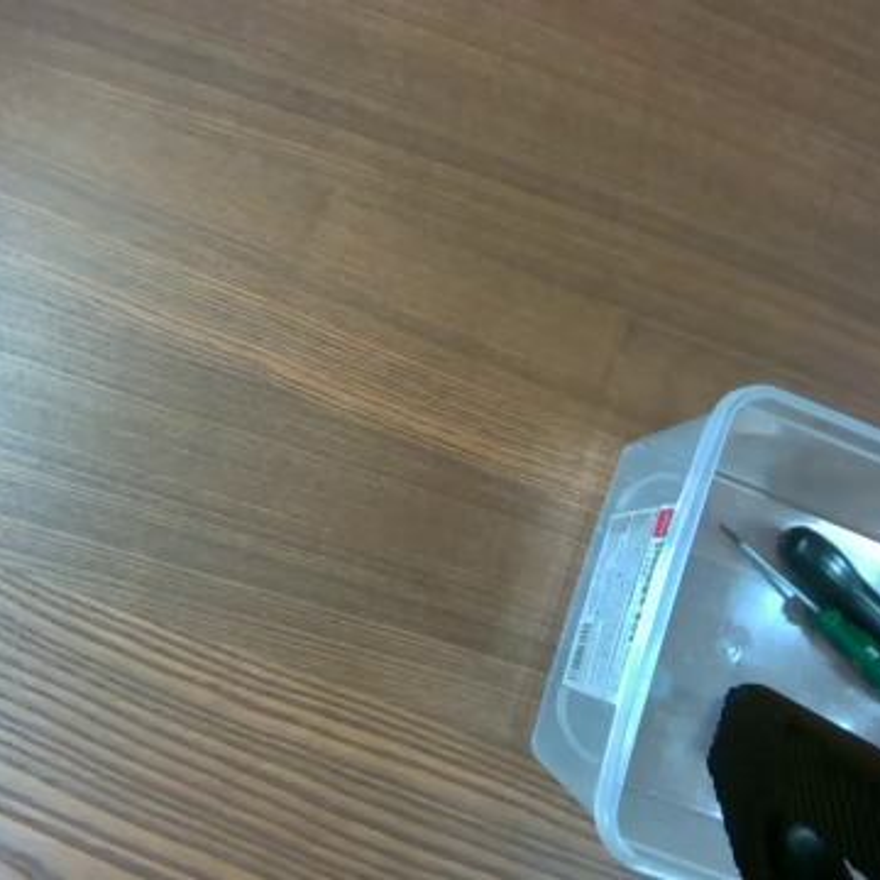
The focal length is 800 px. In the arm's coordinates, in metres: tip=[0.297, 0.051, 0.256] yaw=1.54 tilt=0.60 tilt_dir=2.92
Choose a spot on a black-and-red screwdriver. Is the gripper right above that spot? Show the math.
Black-and-red screwdriver: at (837, 587)
Going straight down, the gripper lands at: (262, 594)
Error right in the image ≈ 0.276 m
Error up in the image ≈ 0.005 m
Image right, in the arm's axes = (cos(yaw), sin(yaw)) = (cos(1.54), sin(1.54)) = (0.031, 1.000)
Image up, in the arm's axes = (-sin(yaw), cos(yaw)) = (-1.000, 0.031)
Move = error right · image right + error up · image up = 0.276 · (0.031, 1.000) + 0.005 · (-1.000, 0.031) = (0.004, 0.276) m
Target = tip + move = (0.297, 0.051) + (0.004, 0.276) = (0.301, 0.327) m
Distance to move = √(0.004² + 0.276²) = 0.276 m
Lined up (within 0.02 m)? 0.276 ≥ 0.02, so no
